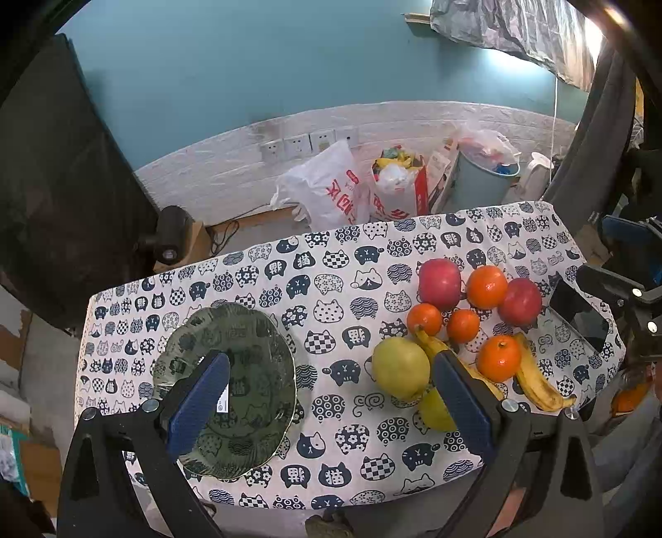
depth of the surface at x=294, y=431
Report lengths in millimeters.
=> around 277 mm
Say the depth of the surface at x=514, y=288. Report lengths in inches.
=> around 12.0 in
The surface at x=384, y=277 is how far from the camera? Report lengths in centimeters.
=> around 38.9 cm
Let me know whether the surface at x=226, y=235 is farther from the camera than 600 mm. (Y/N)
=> Y
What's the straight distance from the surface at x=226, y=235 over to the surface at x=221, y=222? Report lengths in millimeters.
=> around 60 mm
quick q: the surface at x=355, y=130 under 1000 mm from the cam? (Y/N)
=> Y
